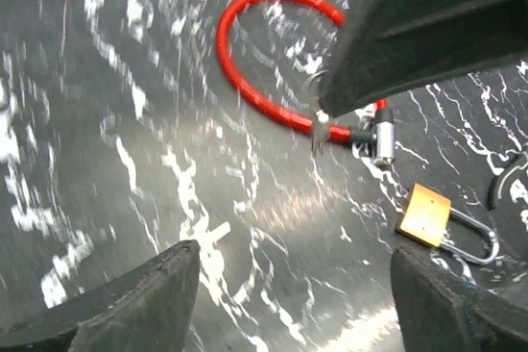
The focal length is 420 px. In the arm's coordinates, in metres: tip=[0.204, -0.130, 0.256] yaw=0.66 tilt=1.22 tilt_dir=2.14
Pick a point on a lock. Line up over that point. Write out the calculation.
Lock: pixel (430, 211)
Spot straight below the gripper: (231, 304)
Error right in the image ≈ 0.199 m
Error up in the image ≈ 0.098 m
Image right, in the arm's axes = (cos(yaw), sin(yaw)) = (cos(0.66), sin(0.66)) = (0.790, 0.613)
Image up, in the arm's axes = (-sin(yaw), cos(yaw)) = (-0.613, 0.790)
Move = error right * image right + error up * image up = 0.199 * (0.790, 0.613) + 0.098 * (-0.613, 0.790) = (0.097, 0.199) m
Target = tip + move = (0.204, -0.130) + (0.097, 0.199) = (0.301, 0.069) m
Distance to move = sqrt(0.097^2 + 0.199^2) = 0.221 m
Lined up before moving (within 0.02 m)? 0.221 >= 0.02, so no
